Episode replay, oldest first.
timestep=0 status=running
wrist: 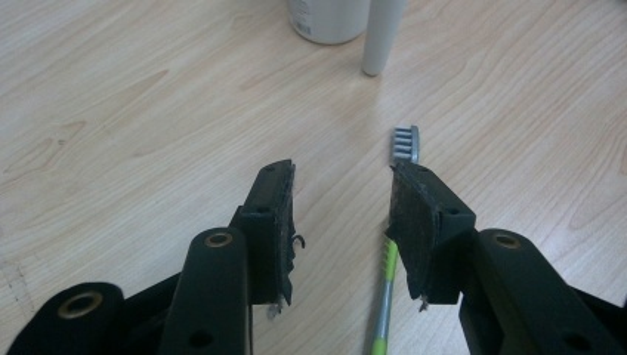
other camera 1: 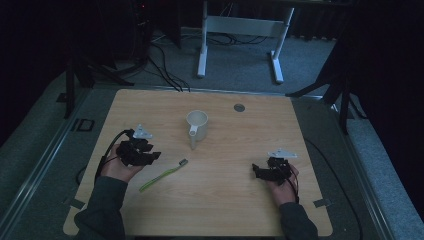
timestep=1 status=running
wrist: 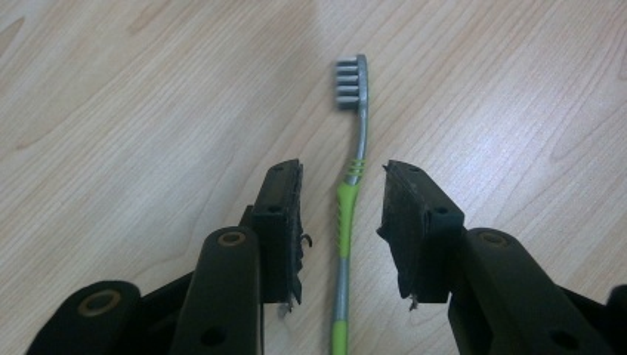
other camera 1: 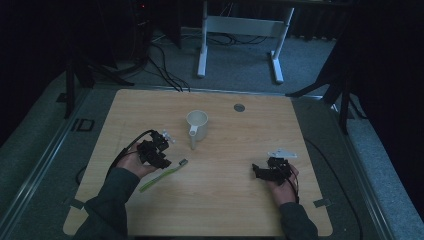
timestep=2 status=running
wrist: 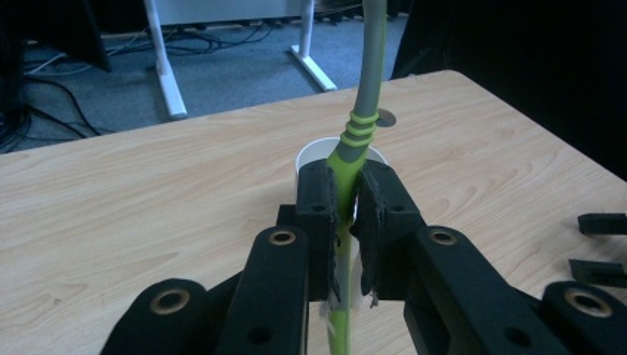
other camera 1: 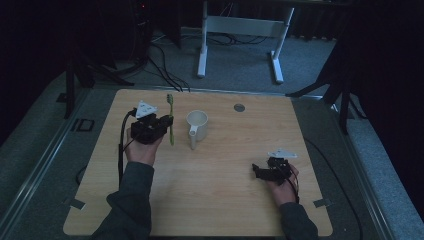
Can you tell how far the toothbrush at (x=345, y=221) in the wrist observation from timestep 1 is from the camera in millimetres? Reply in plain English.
From where the picture was taken, the toothbrush at (x=345, y=221) in the wrist observation from timestep 1 is about 162 mm away.
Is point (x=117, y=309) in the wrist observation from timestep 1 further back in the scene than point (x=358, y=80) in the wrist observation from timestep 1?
no
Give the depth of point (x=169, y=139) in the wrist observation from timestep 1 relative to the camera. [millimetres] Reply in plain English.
Point (x=169, y=139) in the wrist observation from timestep 1 sits 177 mm from the camera.
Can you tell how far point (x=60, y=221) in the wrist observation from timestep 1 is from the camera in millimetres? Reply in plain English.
The z-distance from the camera to point (x=60, y=221) in the wrist observation from timestep 1 is 176 mm.
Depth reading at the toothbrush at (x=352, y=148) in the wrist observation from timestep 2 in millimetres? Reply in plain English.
As far as I can tell, the toothbrush at (x=352, y=148) in the wrist observation from timestep 2 is 98 mm from the camera.
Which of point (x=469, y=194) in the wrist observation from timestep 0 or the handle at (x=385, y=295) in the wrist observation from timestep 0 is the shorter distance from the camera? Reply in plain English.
Of the two, point (x=469, y=194) in the wrist observation from timestep 0 and the handle at (x=385, y=295) in the wrist observation from timestep 0, the one nearest the camera is the handle at (x=385, y=295) in the wrist observation from timestep 0.
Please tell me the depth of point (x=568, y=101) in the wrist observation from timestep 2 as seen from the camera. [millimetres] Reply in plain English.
Relative to the camera, point (x=568, y=101) in the wrist observation from timestep 2 sits at a depth of 951 mm.
